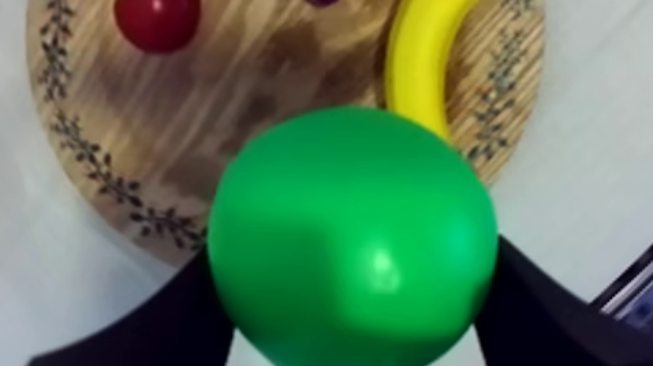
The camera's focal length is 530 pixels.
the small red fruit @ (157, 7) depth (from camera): 265 millimetres
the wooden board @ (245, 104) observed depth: 325 millimetres
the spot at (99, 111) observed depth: 316 millimetres
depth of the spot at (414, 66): 287 millimetres
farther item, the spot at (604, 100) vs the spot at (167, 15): the spot at (604, 100)
